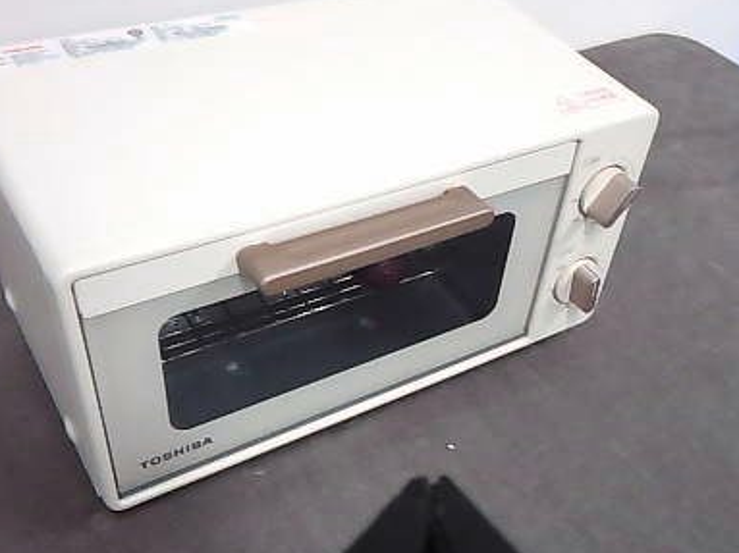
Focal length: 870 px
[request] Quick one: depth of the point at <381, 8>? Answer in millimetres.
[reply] I'd say 597 millimetres.
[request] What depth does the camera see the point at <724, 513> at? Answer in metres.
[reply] It's 0.549 metres away.
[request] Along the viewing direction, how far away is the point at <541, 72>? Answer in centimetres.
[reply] Approximately 54.7 centimetres.
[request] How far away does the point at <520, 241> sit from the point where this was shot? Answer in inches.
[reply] Estimated at 21.3 inches.
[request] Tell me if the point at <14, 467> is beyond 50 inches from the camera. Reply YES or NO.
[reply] NO.
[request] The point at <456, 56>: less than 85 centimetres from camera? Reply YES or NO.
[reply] YES.
